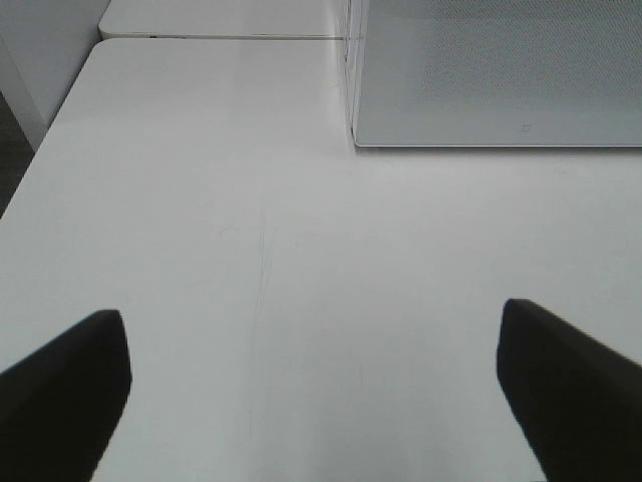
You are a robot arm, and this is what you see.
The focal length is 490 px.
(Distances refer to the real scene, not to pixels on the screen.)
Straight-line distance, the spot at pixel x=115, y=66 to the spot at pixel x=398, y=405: 54.4 cm.
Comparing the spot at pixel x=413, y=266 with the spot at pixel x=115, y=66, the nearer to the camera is the spot at pixel x=413, y=266.
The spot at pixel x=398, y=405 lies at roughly 35.3 cm from the camera.
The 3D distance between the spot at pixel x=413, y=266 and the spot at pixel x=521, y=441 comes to 15.5 cm.
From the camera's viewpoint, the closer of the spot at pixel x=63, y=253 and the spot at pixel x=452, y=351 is the spot at pixel x=452, y=351.
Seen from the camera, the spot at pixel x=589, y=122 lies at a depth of 49.5 cm.
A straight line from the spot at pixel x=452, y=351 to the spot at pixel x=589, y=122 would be 28.1 cm long.
